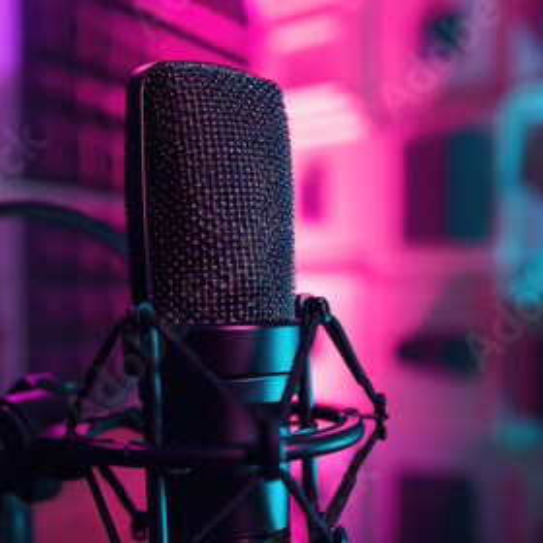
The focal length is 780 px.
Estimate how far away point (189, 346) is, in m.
0.216
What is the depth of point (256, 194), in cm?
23.1
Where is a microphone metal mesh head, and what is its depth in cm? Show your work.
Position in the image: (210, 194)
Edge pixels: (192, 63), (223, 322)
Apparent size = √((223 − 192)² + (322 − 63)²) = 261 px
True size ≈ 7.6 cm
Depth = focal length × true size ÷ apparent size = 780 × 7.6 ÷ 261 = 22.7 cm
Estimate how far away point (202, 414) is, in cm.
21.8
